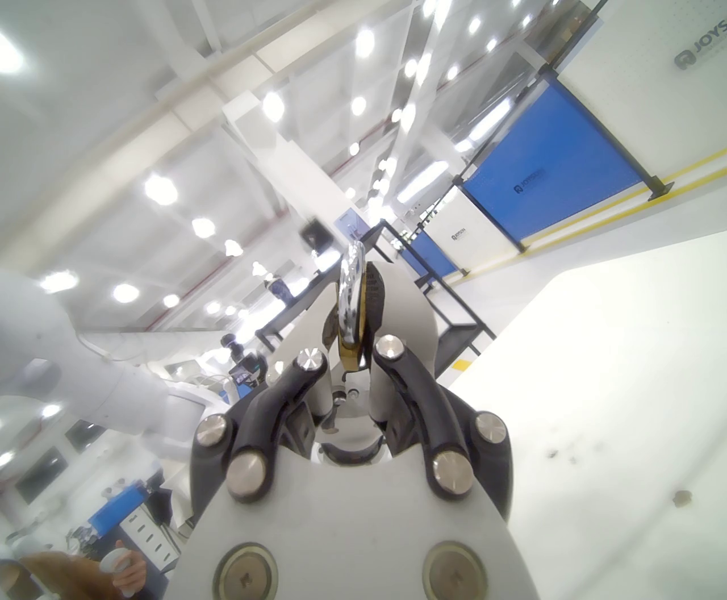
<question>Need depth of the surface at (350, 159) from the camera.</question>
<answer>Roughly 15.7 feet.</answer>
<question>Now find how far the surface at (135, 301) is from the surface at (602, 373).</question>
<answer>Roughly 17.6 feet.</answer>
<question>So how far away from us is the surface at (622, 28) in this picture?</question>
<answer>Roughly 4.1 feet.</answer>
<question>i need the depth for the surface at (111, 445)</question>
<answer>Roughly 13.7 feet.</answer>
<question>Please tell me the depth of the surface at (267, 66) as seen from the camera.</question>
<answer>Roughly 7.8 feet.</answer>
